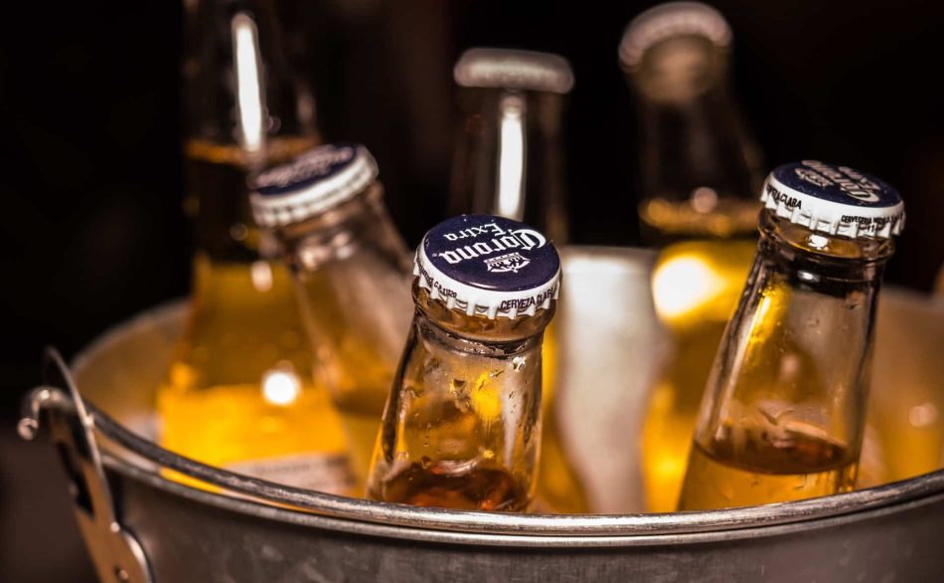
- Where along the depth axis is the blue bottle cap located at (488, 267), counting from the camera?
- 31.4 centimetres.
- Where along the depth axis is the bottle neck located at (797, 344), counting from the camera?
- 34.8 centimetres.
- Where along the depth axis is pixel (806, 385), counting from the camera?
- 35.1 centimetres.
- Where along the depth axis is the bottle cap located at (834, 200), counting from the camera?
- 32.3 centimetres.
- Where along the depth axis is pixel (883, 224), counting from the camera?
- 32.3 centimetres.
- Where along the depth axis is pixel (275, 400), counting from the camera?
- 44.0 centimetres.
